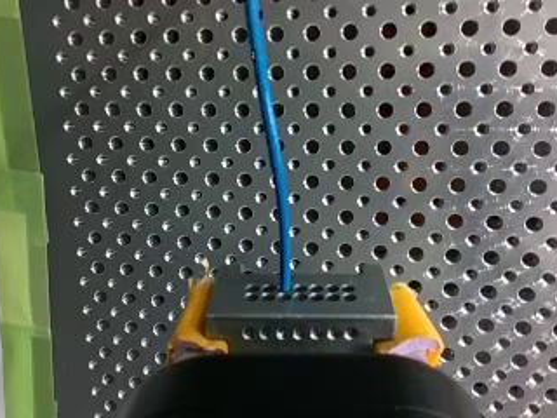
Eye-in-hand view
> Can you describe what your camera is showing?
A grey connector with rows of holes and a blue cable sits between two orange-yellow gripper fingertips, over a perforated metal surface with a green strip along the left edge.
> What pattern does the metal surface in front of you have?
It is covered in a regular grid of round holes.
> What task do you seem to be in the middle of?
I seem to be handling a dark connector with a cable attached, holding it between my gripper's fingers.
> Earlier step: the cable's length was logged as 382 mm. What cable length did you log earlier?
The cable length logged earlier was 382 mm.
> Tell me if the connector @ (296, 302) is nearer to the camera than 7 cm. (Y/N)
N
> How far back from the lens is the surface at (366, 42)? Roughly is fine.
roughly 28 cm
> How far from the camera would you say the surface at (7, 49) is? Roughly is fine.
roughly 33 cm
